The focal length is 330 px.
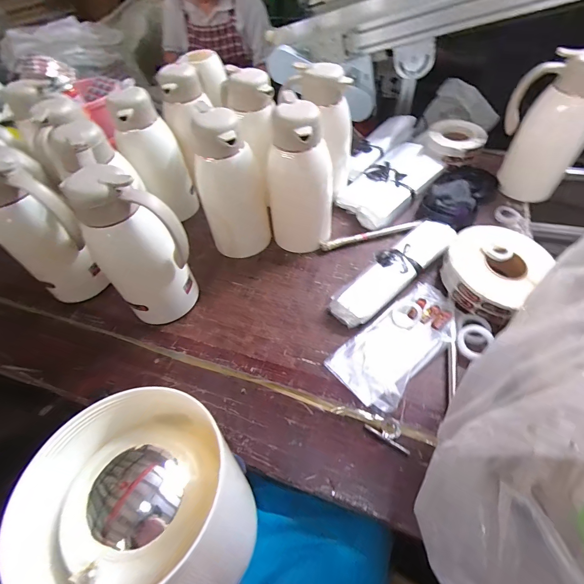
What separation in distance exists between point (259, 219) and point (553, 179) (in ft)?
2.217

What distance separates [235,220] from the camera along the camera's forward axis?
67.9cm

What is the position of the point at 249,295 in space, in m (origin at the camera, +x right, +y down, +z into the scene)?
(-0.087, 0.008, 0.670)

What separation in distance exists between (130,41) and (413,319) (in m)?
1.527

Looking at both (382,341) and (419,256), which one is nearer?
(382,341)

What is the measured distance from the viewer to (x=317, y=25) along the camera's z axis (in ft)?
3.395

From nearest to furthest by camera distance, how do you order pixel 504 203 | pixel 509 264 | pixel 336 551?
pixel 336 551 → pixel 509 264 → pixel 504 203

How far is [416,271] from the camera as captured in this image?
2.102 ft

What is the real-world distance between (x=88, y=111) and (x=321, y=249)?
714 mm

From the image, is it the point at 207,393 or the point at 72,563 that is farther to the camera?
the point at 207,393

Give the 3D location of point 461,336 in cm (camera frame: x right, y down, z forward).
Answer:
(29.7, 7.7, 57.3)

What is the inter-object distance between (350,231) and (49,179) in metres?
0.615

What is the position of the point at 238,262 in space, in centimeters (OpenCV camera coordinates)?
(-11.9, -6.5, 72.6)

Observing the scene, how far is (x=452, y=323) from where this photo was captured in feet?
1.940

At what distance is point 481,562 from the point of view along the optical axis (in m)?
0.301

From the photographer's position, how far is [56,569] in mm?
218

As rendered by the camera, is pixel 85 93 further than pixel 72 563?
Yes

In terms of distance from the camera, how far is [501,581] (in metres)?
0.291

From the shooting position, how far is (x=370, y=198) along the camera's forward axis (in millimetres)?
795

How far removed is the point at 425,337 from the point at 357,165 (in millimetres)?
504

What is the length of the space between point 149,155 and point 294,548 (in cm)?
72.1

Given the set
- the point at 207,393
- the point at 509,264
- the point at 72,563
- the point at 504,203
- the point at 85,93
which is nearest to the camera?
the point at 72,563

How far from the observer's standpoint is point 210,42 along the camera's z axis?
1205 millimetres
